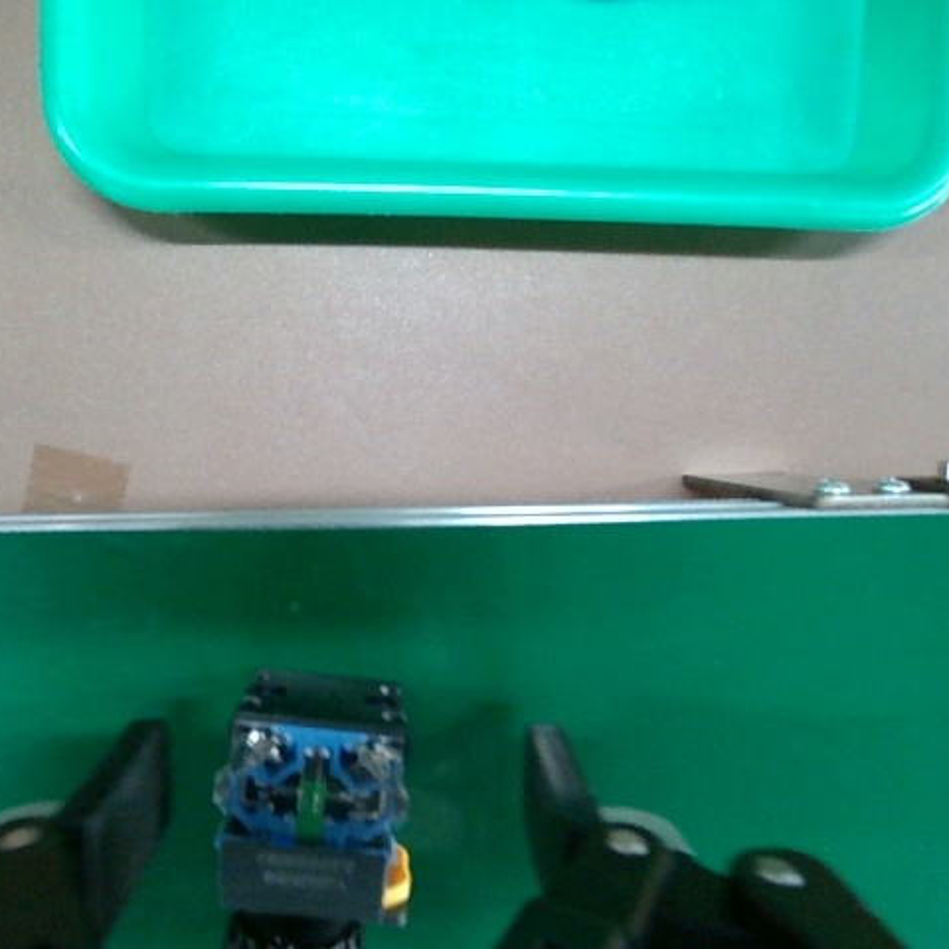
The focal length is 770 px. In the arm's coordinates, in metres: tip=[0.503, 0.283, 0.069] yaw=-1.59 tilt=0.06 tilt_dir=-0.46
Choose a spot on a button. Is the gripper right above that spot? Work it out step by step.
Button: at (313, 781)
Spot straight below the gripper: (352, 756)
Gap right in the picture ≈ -0.006 m
Gap up in the picture ≈ 0.009 m (as if seen from straight overhead; perspective puts the point's pixel below the landing spot)
Picture right, in the arm's axes = (cos(yaw), sin(yaw)) = (cos(-1.59), sin(-1.59)) = (-0.019, -1.000)
Picture up, in the arm's axes = (-sin(yaw), cos(yaw)) = (1.000, -0.019)
Move = gap right · picture right + gap up · picture up = -0.006 · (-0.019, -1.000) + 0.009 · (1.000, -0.019) = (0.009, 0.006) m
New position = tip + move = (0.503, 0.283) + (0.009, 0.006) = (0.512, 0.289) m
Length of the move = √(0.009² + 0.006²) = 0.011 m
Lined up (within 0.02 m)? 0.011 < 0.02, so yes
